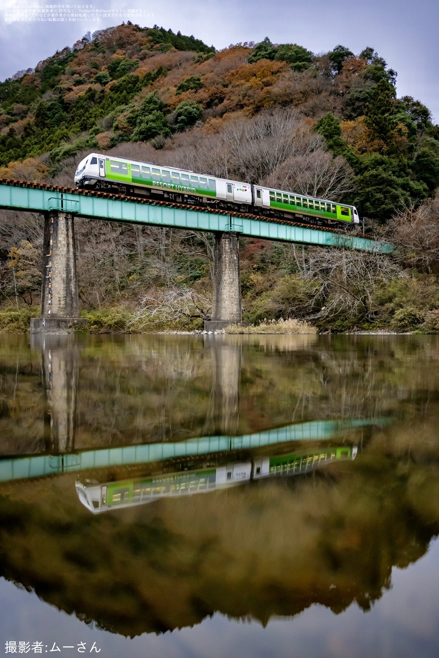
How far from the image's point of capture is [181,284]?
40.6 metres

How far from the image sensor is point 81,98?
7431cm

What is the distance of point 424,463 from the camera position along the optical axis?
2.67 m

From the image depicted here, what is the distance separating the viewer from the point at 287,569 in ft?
5.00

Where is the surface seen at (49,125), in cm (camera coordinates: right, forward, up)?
(-2555, 7188, 3052)

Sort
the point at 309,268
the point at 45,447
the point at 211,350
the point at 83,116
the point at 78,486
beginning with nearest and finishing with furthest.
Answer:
the point at 78,486 < the point at 45,447 < the point at 211,350 < the point at 309,268 < the point at 83,116

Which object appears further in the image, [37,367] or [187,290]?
[187,290]

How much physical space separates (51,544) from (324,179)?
1717 inches

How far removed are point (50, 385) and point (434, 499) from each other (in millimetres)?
4905

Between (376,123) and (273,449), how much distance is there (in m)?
53.9

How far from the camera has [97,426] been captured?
11.9 ft

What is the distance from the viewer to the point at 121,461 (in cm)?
273

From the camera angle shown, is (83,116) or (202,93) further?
(83,116)

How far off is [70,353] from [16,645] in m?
10.7

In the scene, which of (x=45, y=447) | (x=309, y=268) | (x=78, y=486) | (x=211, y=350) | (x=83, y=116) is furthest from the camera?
(x=83, y=116)

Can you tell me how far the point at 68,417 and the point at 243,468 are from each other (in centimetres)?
202

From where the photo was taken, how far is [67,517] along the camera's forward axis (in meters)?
1.91

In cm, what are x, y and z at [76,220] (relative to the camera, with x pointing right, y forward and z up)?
(-1367, 4591, 1040)

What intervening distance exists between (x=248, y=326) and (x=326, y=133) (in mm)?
25879

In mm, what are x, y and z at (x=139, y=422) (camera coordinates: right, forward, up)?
(-630, 3752, -733)

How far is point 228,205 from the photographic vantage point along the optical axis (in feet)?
107

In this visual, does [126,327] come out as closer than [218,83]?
Yes

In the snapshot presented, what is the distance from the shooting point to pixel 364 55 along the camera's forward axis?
62.8m
